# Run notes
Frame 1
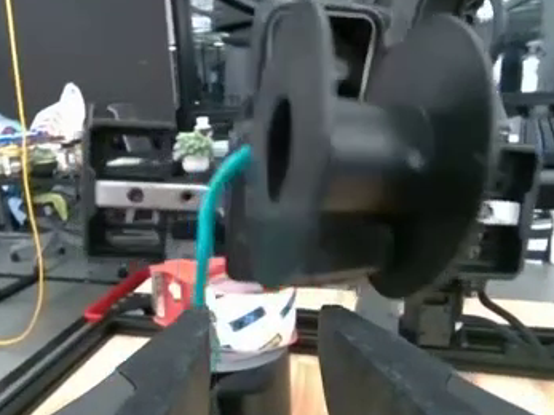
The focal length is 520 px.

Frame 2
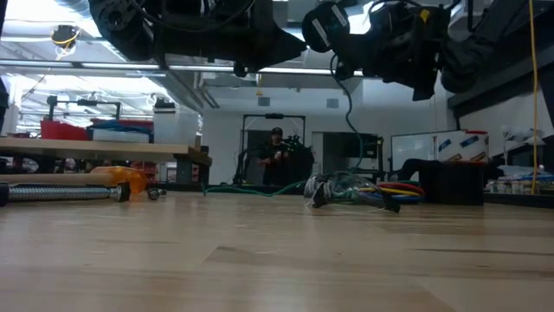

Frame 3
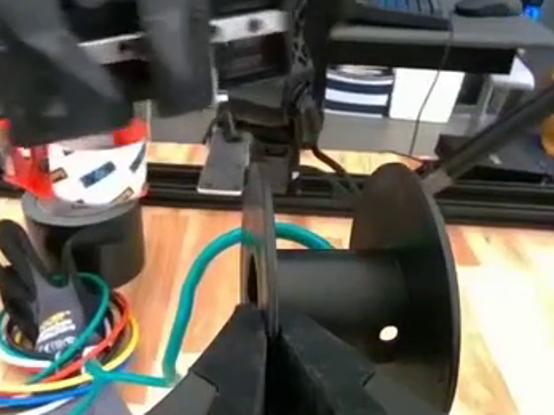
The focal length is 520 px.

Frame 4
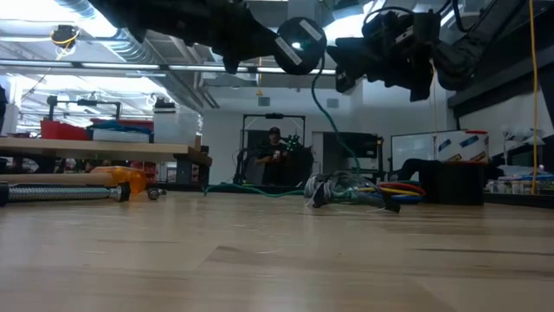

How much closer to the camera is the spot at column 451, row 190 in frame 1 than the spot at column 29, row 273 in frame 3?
25.5 cm

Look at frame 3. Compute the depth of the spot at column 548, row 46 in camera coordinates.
92.7 cm

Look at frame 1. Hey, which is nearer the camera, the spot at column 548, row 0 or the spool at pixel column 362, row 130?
The spool at pixel column 362, row 130

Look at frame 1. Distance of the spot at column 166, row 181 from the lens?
20.1 cm

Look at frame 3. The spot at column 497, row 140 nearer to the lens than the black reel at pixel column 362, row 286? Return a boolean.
False

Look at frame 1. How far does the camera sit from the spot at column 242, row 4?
27.3 cm

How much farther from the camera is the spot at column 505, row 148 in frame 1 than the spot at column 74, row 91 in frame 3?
6.3 cm

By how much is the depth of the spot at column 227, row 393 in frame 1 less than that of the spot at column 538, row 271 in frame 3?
15.9 cm

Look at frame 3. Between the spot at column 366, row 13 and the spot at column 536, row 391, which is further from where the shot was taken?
The spot at column 366, row 13

